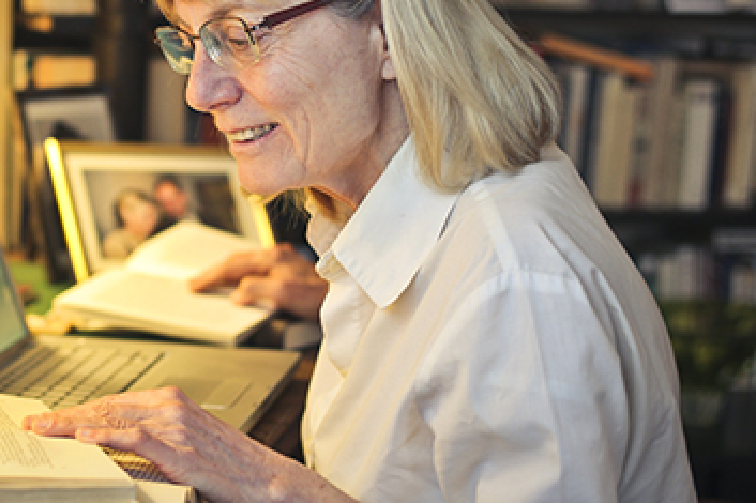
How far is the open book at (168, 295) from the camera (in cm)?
150.6
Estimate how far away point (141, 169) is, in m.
1.758
